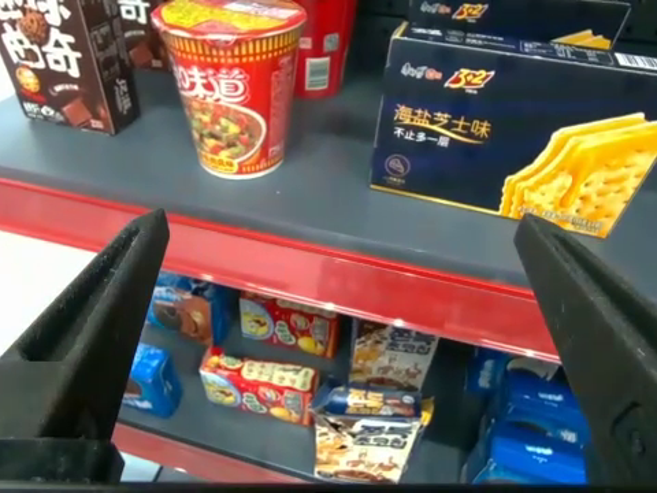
> What depth would a depth sensor at the camera report for the shelf at (x=279, y=254)?
Around 0.289m.
> Which is the far one, the point at (x=207, y=145) or the point at (x=624, y=158)?
The point at (x=207, y=145).
> From this vantage point, how far off is the point at (x=485, y=323)?
Around 0.280m.
> Tell which is farther away: the point at (x=303, y=173) or the point at (x=252, y=459).
The point at (x=252, y=459).
> Depth comparison between the point at (x=429, y=449) and the point at (x=643, y=81): which is farther?
The point at (x=429, y=449).
